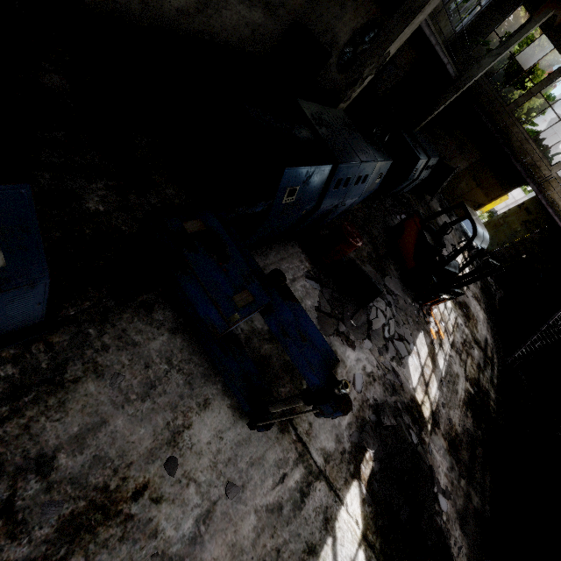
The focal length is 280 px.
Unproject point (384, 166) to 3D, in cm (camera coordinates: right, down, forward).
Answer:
(270, -298, 730)

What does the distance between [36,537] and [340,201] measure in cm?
625

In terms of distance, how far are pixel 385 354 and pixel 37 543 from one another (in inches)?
238

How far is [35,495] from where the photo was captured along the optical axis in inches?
92.4

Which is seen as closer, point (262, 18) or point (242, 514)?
point (242, 514)

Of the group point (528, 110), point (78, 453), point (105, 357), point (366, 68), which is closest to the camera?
point (78, 453)

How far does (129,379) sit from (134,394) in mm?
165

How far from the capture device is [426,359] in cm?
751

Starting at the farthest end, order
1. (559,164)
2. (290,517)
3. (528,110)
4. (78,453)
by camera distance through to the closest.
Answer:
(528,110), (559,164), (290,517), (78,453)

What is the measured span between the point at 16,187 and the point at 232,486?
11.5ft

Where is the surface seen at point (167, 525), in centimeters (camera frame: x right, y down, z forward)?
(-112, 243, 278)

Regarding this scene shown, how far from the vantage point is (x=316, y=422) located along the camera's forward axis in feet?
14.5

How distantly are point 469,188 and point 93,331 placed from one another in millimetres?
21596

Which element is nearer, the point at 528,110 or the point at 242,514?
the point at 242,514

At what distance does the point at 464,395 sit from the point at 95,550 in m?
8.80

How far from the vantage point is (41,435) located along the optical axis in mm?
2525

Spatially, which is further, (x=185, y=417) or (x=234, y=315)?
(x=185, y=417)

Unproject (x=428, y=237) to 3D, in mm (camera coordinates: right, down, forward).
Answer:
(4636, -1362, 8805)

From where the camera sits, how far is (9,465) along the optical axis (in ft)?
7.65

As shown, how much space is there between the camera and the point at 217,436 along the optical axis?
3432 millimetres

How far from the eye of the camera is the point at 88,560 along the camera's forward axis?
2365 mm

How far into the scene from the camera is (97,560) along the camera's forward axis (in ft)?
7.87

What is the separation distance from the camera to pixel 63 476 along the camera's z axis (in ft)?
8.18
